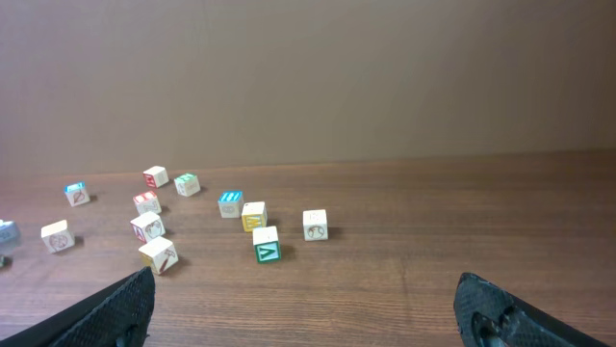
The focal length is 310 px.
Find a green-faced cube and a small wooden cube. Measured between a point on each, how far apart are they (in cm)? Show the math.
Green-faced cube: at (266, 244), depth: about 36.9 cm
Small wooden cube: at (159, 254), depth: about 36.8 cm
Difference in the image plane: about 12.7 cm
Depth difference = 36.9 - 36.8 = 0.1 cm
Distance = sqrt(difference in the image plane^2 + depth difference^2) = sqrt(12.7^2 + 0.1^2) = 12.7 cm
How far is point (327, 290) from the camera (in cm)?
32.9
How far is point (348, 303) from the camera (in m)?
0.31
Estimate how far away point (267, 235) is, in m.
0.38
